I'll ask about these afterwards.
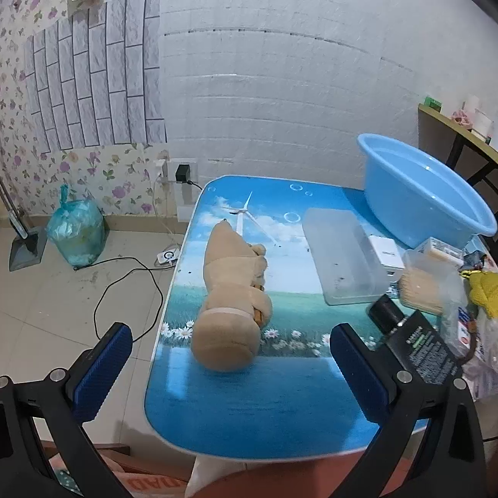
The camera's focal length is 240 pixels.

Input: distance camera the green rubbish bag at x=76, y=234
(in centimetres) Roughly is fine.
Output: 81
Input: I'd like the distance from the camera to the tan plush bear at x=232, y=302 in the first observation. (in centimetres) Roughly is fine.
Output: 15
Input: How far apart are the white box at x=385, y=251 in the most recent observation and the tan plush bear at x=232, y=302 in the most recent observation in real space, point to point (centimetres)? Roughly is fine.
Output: 18
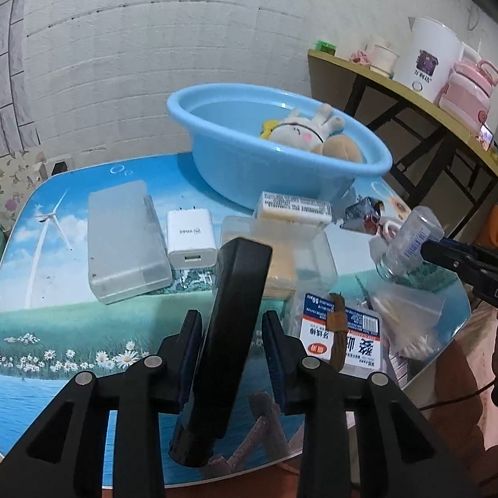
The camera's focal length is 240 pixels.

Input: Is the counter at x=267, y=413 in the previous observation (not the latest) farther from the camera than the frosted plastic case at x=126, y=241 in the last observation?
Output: no
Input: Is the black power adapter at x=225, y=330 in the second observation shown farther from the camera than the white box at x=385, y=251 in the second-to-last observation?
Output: no
